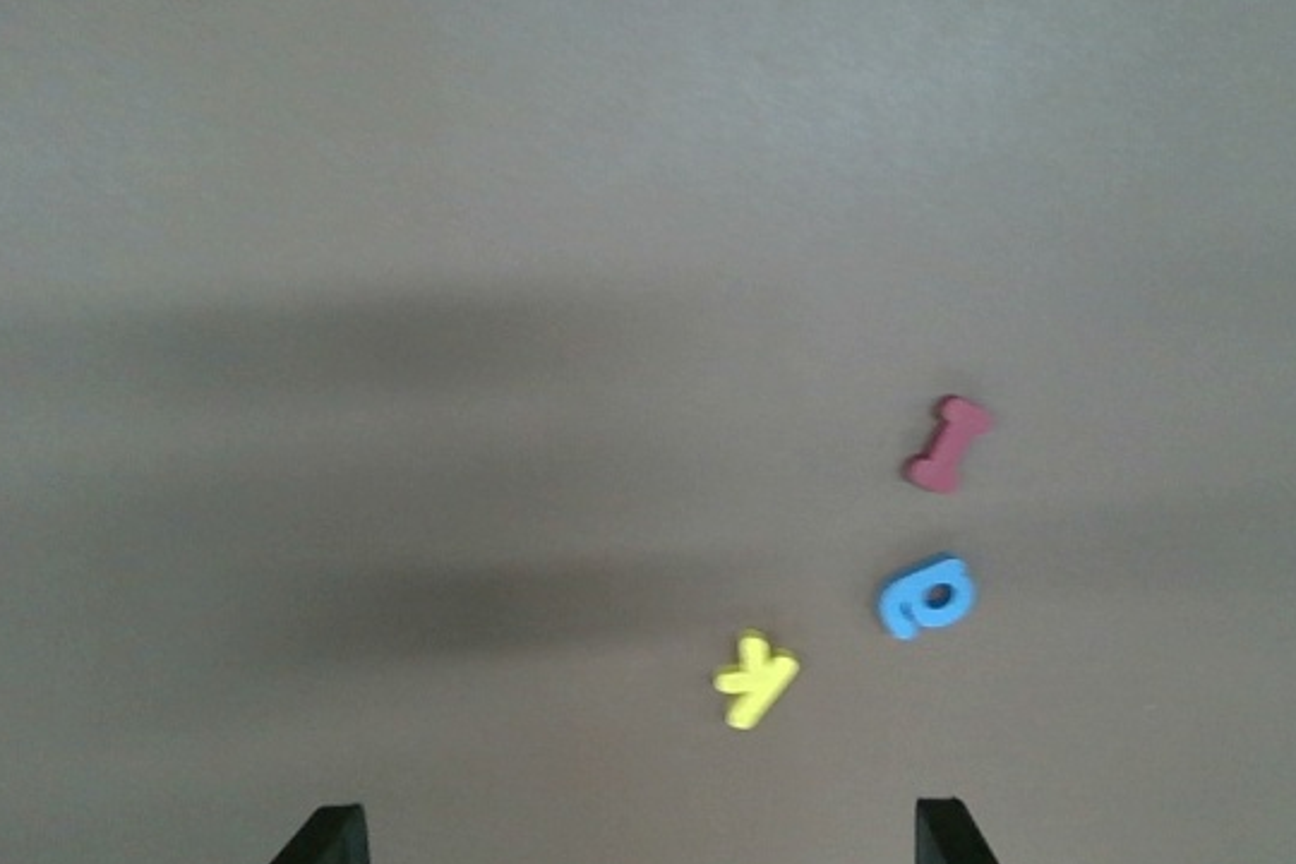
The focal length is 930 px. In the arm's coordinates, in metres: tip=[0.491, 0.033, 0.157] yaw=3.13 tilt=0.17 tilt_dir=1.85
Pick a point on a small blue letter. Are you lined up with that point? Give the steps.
Small blue letter: at (925, 598)
Where the gripper would land: (646, 521)
Gap right in the picture ≈ 0.098 m
Gap up in the picture ≈ -0.032 m
Picture right, in the arm's axes = (cos(yaw), sin(yaw)) = (cos(3.13), sin(3.13)) = (-1.000, 0.012)
Picture up, in the arm's axes = (-sin(yaw), cos(yaw)) = (-0.012, -1.000)
Move = gap right × picture right + gap up × picture up = 0.098 × (-1.000, 0.012) + (-0.032) × (-0.012, -1.000) = (-0.098, 0.033) m
Target = tip + move = (0.491, 0.033) + (-0.098, 0.033) = (0.393, 0.066) m
Distance to move = √((-0.098)² + 0.033²) = 0.103 m
Lined up (within 0.02 m)? 0.103 ≥ 0.02, so no
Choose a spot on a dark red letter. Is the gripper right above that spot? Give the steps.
Dark red letter: at (949, 442)
Where the gripper would land: (646, 521)
Gap right in the picture ≈ 0.103 m
Gap up in the picture ≈ 0.026 m
Picture right, in the arm's axes = (cos(yaw), sin(yaw)) = (cos(3.13), sin(3.13)) = (-1.000, 0.012)
Picture up, in the arm's axes = (-sin(yaw), cos(yaw)) = (-0.012, -1.000)
Move = gap right × picture right + gap up × picture up = 0.103 × (-1.000, 0.012) + 0.026 × (-0.012, -1.000) = (-0.103, -0.025) m
Target = tip + move = (0.491, 0.033) + (-0.103, -0.025) = (0.388, 0.008) m
Distance to move = √((-0.103)² + (-0.025)²) = 0.106 m
Lined up (within 0.02 m)? 0.106 ≥ 0.02, so no
